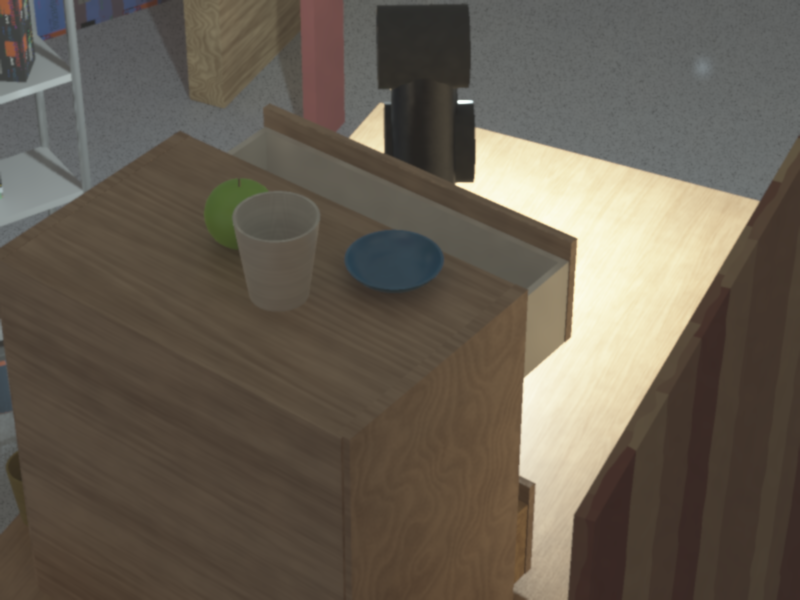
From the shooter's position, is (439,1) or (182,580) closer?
(182,580)

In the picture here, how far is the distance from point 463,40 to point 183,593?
761mm

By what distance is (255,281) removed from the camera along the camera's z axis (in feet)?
7.358

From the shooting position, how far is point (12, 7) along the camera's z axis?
140.75 inches

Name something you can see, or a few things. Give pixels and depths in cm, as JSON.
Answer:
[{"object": "cup", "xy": [277, 247], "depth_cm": 219.9}]

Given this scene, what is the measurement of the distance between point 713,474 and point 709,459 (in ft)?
0.157

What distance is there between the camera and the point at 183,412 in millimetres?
2256

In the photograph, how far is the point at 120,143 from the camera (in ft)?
15.778

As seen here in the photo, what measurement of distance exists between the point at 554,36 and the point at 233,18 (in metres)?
0.790

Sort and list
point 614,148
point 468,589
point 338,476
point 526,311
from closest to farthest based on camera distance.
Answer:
point 338,476, point 526,311, point 468,589, point 614,148

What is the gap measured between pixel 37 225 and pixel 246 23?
2574 mm

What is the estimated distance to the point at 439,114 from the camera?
2.752 meters

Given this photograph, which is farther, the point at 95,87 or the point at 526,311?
the point at 95,87

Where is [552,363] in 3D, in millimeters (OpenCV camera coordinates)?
(202, 84, 2968)

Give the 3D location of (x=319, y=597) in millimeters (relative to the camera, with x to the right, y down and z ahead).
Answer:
(-82, 302, 2269)

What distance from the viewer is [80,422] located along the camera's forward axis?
238.9 centimetres

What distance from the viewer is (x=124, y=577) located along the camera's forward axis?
249.4 cm

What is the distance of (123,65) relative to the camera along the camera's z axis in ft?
16.595
